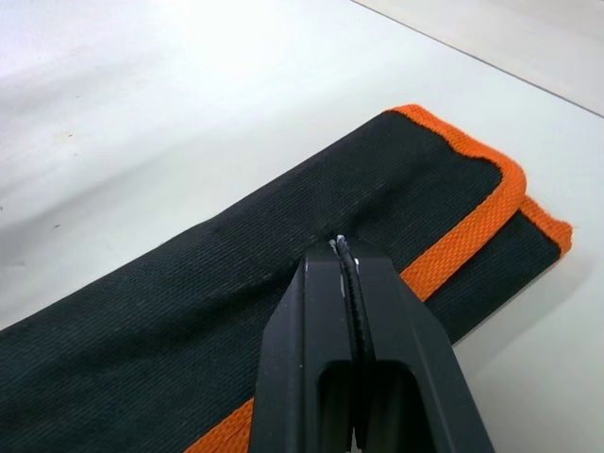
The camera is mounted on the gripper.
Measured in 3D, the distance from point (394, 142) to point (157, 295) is 3.5 inches.
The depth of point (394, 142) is 4.9 inches.
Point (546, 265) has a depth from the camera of 4.1 inches.
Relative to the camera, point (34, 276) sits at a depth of 5.0 inches.
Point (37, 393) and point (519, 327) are 4.9 inches apart.
